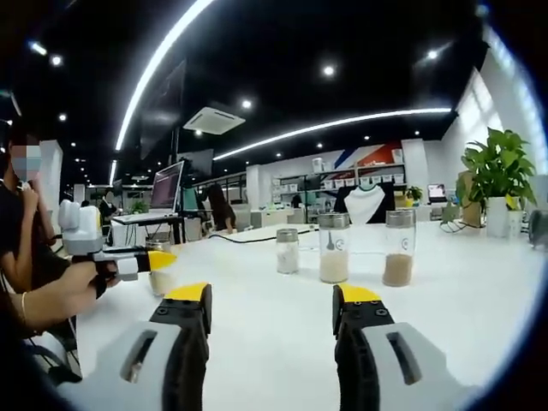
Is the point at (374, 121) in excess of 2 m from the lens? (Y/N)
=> Y
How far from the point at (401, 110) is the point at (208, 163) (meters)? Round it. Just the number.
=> 3.6
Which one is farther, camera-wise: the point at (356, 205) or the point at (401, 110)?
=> point at (401, 110)
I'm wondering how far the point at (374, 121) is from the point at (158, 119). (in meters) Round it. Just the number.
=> 4.7
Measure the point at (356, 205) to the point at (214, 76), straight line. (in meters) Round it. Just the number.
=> 2.6
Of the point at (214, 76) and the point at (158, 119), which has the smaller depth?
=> point at (158, 119)
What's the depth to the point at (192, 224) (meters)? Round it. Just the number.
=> 2.1
